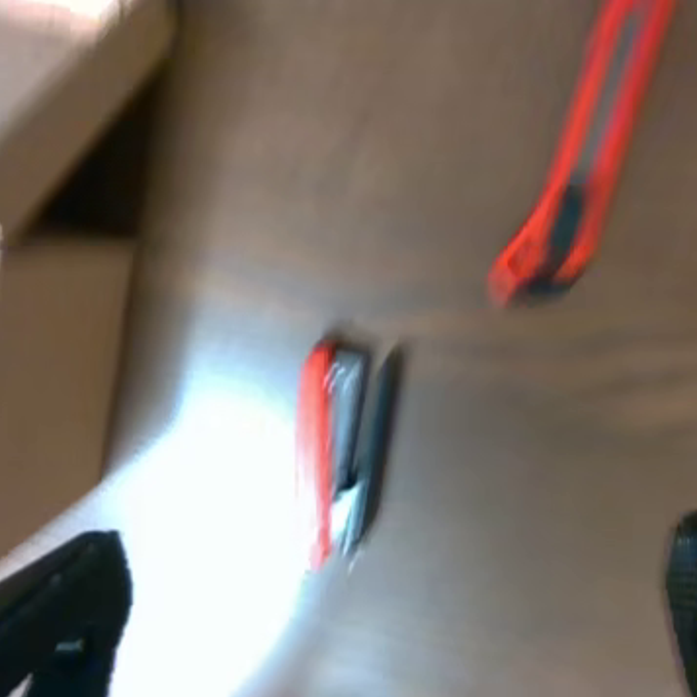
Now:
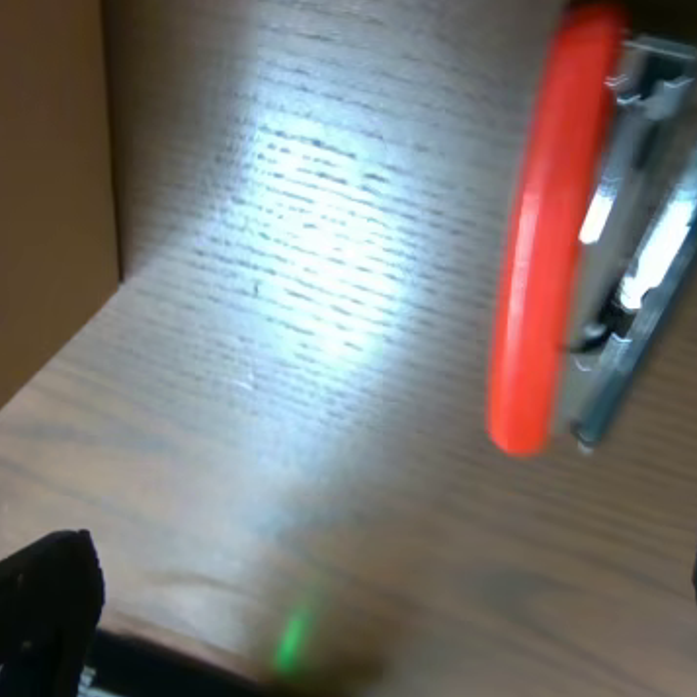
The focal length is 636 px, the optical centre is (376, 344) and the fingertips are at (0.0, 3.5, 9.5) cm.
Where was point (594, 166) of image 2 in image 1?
[325, 412]
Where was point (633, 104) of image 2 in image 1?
[335, 387]
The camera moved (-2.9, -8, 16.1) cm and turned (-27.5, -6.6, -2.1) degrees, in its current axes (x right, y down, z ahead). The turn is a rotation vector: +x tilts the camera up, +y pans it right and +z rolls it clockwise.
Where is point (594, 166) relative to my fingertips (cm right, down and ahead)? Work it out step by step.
In image 1: (325, 412)
Lens distortion: small
Without the rotation = (325, 412) rotated by (27.5, 6.6, 2.1) degrees = (402, 94)
Shift in x = 402 - 594 = -192 px
Pixels from centre = 402 - 376 = 26 px
Depth = (focal length * move right - pixels from centre * move ahead) / shift = (636 * (-2.9) - 26 * 16.1) / (-192) = (-1844.4 - 418.6) / (-192) = -2263 / (-192) = 11.8 cm
Right of the camera = (x - centre x) * depth / focal length = (594 - 376) * 11.8 / 636 = 4.0 cm
Down from the camera = (y - centre y) * depth / focal length = (166 - 344) * 11.8 / 636 = -3.3 cm
Offset = (right, down, depth) - fingertips = (4.0, -3.3, 11.8) - (0.0, 3.5, 9.5) = (4.0, -6.8, 2.3) cm
Between the fingers? no
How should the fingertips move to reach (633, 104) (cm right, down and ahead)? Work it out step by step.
In image 1: (335, 387)
Lens distortion: small
Without the rotation = (335, 387) rotated by (27.5, 6.6, 2.1) degrees = (414, 65)
Shift in x = 414 - 633 = -219 px
Pixels from centre = 414 - 376 = 38 px
Depth = (focal length * move right - pixels from centre * move ahead) / shift = (636 * (-2.9) - 38 * 16.1) / (-219) = (-1844.4 - 611.8) / (-219) = -2456.2 / (-219) = 11.2 cm
Right of the camera = (x - centre x) * depth / focal length = (633 - 376) * 11.2 / 636 = 4.5 cm
Down from the camera = (y - centre y) * depth / focal length = (104 - 344) * 11.2 / 636 = -4.2 cm
Offset = (right, down, depth) - fingertips = (4.5, -4.2, 11.2) - (0.0, 3.5, 9.5) = (4.5, -7.7, 1.7) cm
Between the fingers? no
